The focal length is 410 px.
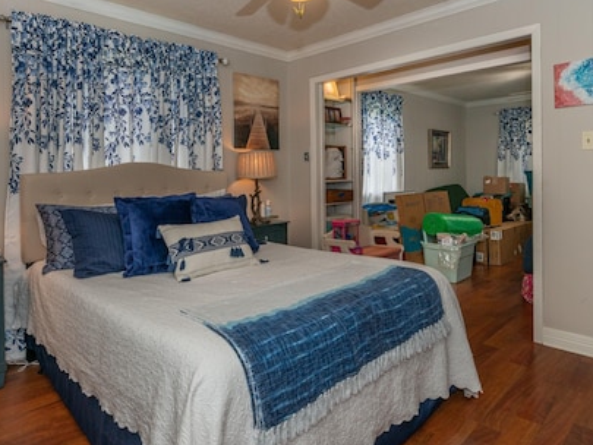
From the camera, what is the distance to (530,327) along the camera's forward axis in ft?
11.1

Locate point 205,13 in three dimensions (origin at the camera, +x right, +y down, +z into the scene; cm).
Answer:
(-76, -173, 328)

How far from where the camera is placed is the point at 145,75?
3.25m

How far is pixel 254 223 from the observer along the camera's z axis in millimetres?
3830

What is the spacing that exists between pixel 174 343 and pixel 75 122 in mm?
2268

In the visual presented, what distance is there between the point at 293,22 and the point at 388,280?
2574 mm

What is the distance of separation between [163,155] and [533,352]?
3140 millimetres

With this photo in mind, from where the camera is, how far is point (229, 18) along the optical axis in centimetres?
339

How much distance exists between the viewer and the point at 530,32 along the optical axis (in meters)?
2.95

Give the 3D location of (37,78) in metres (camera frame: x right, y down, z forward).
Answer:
(-1.80, -1.00, 2.70)

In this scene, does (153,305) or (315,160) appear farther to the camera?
(315,160)

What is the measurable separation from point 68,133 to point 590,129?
3586 millimetres

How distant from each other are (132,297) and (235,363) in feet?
2.55

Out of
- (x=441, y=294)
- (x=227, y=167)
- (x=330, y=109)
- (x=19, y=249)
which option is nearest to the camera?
(x=441, y=294)

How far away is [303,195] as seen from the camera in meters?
4.57

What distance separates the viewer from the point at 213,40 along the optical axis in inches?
148

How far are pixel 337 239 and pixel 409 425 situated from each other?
9.26 ft

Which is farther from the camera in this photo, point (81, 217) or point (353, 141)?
point (353, 141)

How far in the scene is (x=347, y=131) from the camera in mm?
5473

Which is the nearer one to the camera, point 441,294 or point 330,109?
point 441,294

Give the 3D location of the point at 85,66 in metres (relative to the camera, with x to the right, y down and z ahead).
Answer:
(-1.58, -1.17, 2.93)

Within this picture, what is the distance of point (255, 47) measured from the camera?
13.5ft

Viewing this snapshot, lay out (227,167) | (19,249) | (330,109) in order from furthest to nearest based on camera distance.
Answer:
(330,109) > (227,167) > (19,249)
